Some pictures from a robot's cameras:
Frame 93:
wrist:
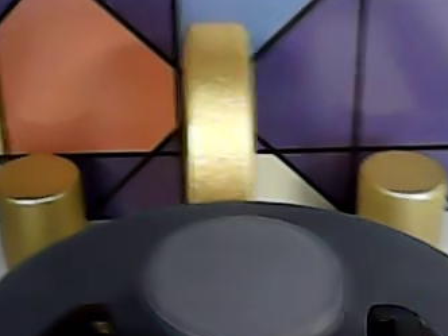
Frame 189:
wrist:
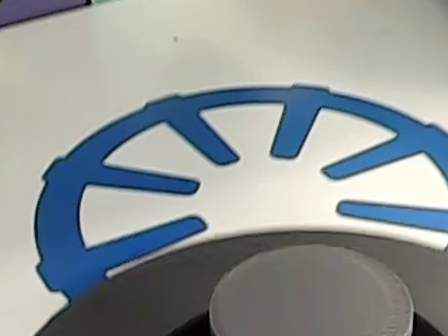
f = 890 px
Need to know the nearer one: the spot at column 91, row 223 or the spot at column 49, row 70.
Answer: spot at column 91, row 223
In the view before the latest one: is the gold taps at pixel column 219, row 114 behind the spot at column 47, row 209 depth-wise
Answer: No.
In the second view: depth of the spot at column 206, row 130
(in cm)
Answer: 21.2
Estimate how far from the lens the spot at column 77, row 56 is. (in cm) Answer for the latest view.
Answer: 25.0
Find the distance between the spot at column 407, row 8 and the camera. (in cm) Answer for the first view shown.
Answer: 24.7
